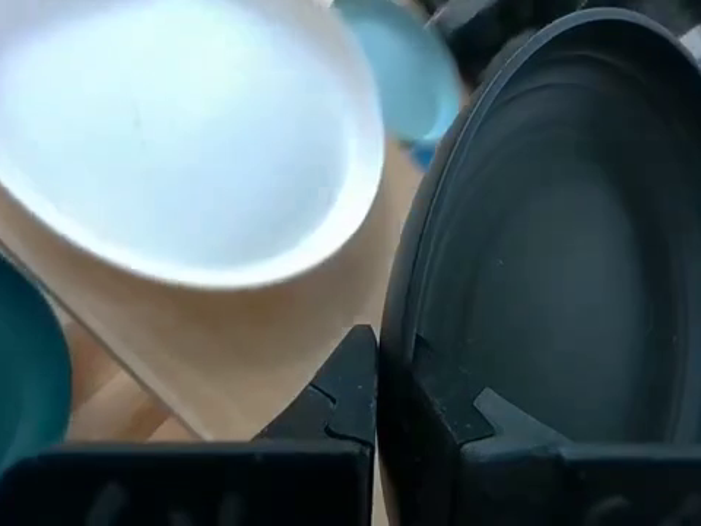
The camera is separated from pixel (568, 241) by 14.8 cm.
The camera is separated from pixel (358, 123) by 25.9 cm.
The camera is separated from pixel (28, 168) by 15.7 cm.
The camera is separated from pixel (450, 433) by 6.2 cm.
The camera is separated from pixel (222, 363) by 19.6 cm.
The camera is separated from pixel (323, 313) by 23.2 cm.
